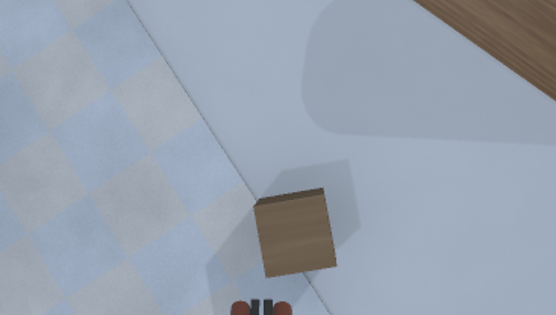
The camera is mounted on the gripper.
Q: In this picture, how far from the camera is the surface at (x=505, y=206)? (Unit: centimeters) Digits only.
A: 30.0
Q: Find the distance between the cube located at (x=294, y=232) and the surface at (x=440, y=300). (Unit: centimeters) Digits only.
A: 7.8
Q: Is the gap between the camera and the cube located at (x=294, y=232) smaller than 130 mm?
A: No.
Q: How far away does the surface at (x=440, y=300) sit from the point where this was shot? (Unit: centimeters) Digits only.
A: 30.4
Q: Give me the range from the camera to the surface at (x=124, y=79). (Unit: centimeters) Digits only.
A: 30.4
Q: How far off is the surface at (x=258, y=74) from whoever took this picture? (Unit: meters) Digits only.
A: 0.303
